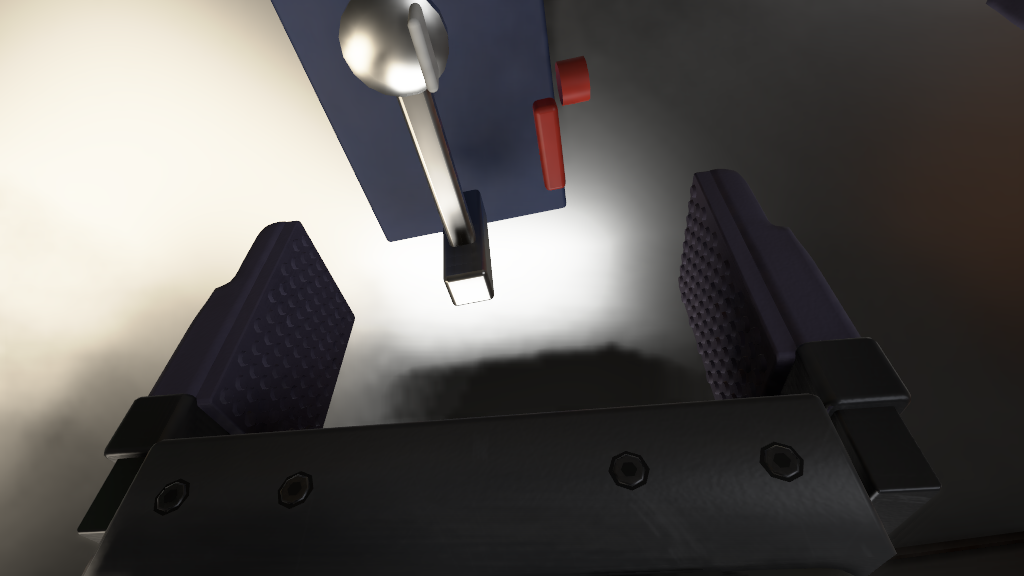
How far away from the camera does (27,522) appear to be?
462 millimetres

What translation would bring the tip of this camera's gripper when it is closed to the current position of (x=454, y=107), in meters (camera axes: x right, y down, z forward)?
(-0.020, -0.063, 0.065)

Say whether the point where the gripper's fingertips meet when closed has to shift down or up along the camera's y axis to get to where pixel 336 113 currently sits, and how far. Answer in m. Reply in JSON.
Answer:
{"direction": "up", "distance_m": 0.059}

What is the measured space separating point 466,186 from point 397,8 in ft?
0.347

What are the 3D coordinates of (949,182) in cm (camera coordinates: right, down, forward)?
(23.4, -5.6, 26.4)

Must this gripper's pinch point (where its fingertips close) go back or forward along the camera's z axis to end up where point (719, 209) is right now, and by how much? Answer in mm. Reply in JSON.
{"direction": "back", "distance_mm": 29}

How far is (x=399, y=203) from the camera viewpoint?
22.7 centimetres

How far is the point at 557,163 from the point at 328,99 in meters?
0.091

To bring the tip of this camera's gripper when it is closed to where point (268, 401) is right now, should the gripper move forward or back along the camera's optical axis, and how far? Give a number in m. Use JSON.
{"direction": "back", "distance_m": 0.029}

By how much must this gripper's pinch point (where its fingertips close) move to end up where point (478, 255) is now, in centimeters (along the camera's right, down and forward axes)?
(-0.9, -0.3, 4.7)

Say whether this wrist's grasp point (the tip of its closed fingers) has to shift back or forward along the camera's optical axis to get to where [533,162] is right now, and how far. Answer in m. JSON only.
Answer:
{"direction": "forward", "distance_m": 0.087}

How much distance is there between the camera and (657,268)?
29.1cm

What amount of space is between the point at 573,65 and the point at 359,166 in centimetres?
10.2

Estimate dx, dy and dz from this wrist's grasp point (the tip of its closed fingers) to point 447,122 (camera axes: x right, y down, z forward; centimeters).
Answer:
(-2.3, -5.8, 6.9)

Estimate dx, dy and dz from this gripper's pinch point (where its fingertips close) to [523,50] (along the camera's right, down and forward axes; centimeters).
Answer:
(0.7, -7.9, 5.2)

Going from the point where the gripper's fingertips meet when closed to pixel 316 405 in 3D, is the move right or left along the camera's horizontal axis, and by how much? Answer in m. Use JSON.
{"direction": "left", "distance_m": 0.045}

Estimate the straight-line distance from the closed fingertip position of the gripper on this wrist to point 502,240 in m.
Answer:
0.133

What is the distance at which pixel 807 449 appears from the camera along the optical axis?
0.059 m

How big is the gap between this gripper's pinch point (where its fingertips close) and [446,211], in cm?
4.8

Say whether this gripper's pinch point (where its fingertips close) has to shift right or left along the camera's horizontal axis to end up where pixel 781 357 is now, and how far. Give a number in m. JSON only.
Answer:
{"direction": "right", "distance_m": 0.045}
